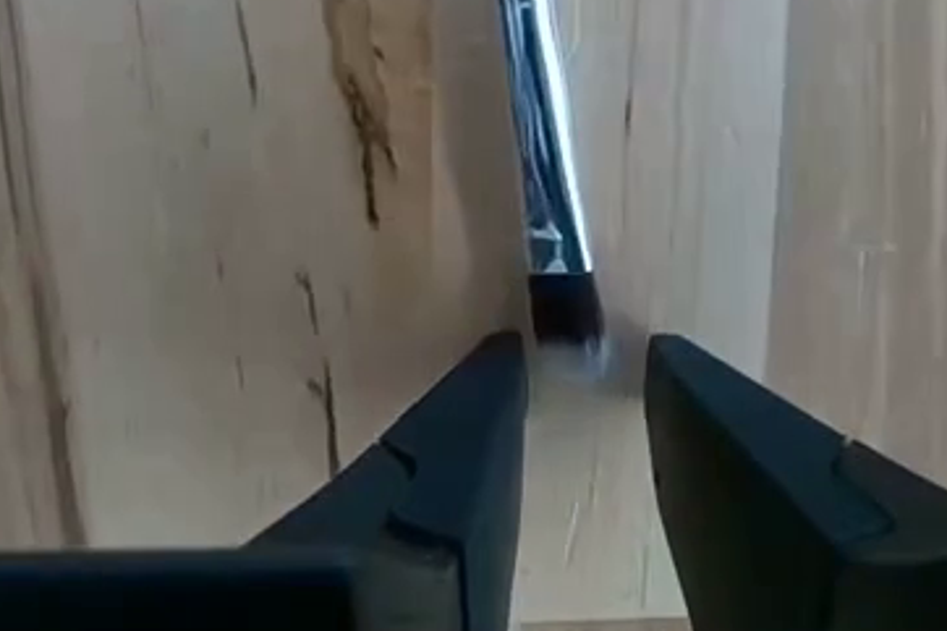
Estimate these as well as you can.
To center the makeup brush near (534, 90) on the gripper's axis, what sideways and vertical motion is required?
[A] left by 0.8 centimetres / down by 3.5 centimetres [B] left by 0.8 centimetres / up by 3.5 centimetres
B

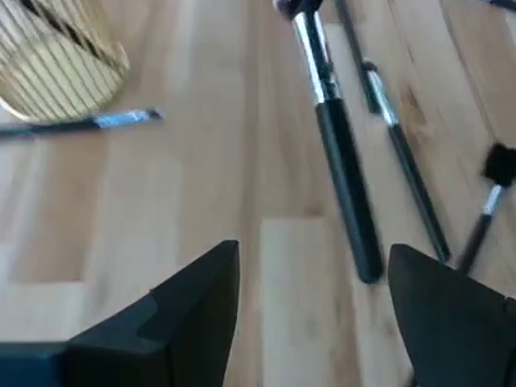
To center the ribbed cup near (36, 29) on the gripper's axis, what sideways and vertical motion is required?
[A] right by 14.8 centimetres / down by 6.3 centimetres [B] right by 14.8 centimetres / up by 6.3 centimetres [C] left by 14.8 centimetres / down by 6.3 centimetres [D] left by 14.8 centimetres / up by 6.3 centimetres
D

